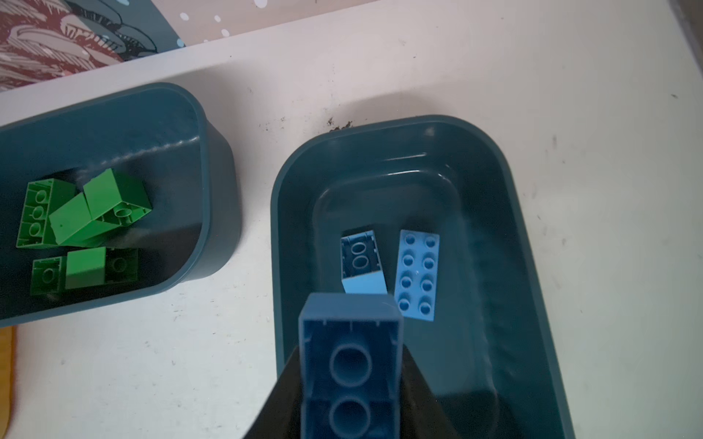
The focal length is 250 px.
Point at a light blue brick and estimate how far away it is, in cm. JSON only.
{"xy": [362, 271], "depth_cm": 18.9}
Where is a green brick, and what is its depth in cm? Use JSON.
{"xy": [115, 194], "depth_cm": 22.9}
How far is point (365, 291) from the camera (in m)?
0.188
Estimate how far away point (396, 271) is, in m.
0.218
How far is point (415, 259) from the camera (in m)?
0.201
